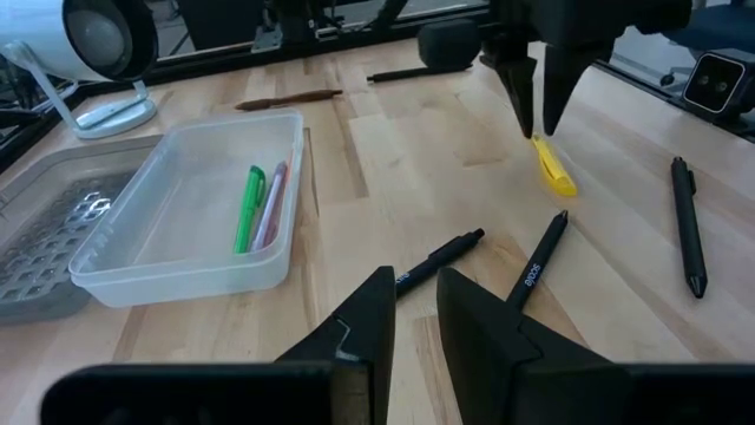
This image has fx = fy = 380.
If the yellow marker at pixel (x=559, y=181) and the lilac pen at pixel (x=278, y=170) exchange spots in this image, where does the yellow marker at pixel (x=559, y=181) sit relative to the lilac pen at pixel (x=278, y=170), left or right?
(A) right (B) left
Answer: B
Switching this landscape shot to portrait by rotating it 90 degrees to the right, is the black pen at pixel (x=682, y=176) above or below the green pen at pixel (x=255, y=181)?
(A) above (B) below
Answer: B
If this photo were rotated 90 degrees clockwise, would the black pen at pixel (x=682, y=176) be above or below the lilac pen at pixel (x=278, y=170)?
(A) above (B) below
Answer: B
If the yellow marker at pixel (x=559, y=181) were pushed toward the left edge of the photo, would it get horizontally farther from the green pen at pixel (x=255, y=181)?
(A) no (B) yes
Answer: A
